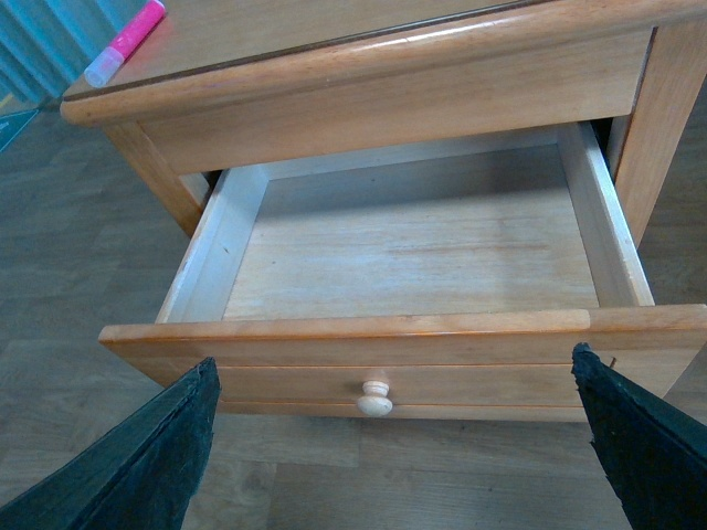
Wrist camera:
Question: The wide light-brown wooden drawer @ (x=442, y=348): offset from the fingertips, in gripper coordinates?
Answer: right 4.4 cm, down 10.0 cm, forward 12.7 cm

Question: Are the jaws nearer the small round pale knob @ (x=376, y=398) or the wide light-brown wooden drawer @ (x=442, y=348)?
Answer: the wide light-brown wooden drawer

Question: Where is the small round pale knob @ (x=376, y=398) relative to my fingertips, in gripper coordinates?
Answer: right 0.6 cm, down 15.3 cm, forward 13.8 cm

